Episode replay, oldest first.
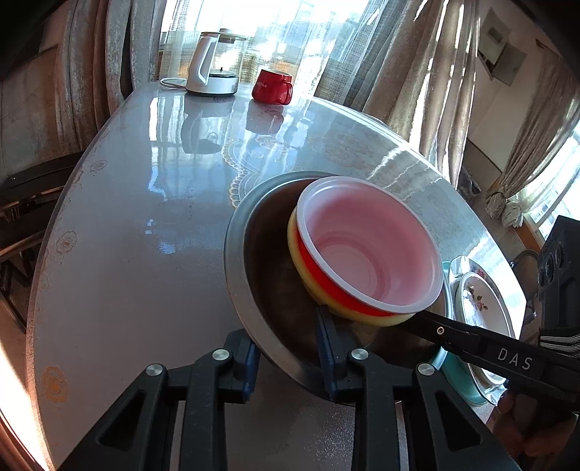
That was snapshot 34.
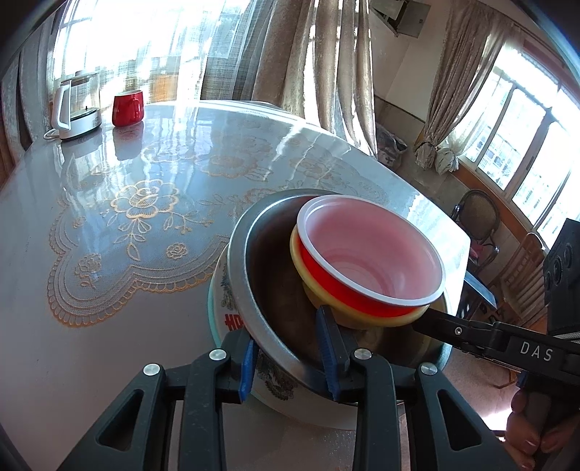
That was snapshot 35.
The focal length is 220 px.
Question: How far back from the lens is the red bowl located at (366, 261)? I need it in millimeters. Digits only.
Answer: 178

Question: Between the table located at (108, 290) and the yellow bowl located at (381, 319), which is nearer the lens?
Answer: yellow bowl

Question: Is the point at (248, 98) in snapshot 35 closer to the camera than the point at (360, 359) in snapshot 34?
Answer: no

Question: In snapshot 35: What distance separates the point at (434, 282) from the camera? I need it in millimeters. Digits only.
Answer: 124

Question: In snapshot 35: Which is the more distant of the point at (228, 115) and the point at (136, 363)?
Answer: point at (228, 115)

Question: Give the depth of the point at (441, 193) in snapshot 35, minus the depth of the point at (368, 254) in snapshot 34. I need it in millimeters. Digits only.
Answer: 1524

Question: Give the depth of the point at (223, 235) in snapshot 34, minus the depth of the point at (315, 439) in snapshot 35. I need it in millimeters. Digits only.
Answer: 66

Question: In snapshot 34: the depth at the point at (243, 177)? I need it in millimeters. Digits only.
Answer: 237

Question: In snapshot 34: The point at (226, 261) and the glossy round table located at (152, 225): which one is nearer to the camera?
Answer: point at (226, 261)

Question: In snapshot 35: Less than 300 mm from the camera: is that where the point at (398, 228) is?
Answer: yes

